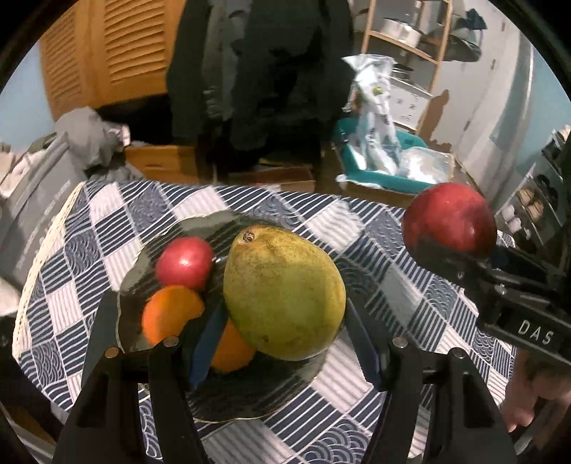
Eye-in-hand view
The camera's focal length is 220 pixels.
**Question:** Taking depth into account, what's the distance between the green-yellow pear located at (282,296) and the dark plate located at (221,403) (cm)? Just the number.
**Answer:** 19.3

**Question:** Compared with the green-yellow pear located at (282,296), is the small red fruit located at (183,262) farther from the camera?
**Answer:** Yes

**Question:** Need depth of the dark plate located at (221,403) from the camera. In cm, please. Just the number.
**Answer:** 18.2

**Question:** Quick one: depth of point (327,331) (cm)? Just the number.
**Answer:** 9.3

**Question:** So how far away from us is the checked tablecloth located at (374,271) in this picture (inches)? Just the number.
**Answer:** 10.8

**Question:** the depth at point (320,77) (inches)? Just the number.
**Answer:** 16.9

